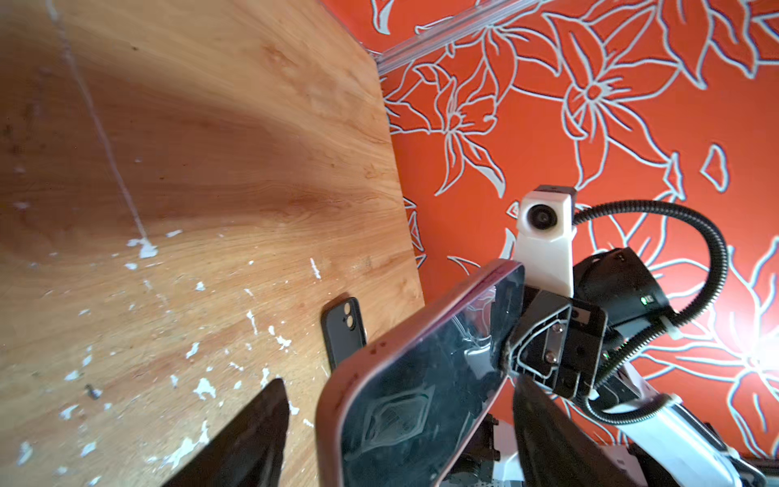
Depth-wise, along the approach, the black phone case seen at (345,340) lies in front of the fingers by 21.0 cm.
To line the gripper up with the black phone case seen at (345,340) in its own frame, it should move 6.5 cm to the left and 19.8 cm down.
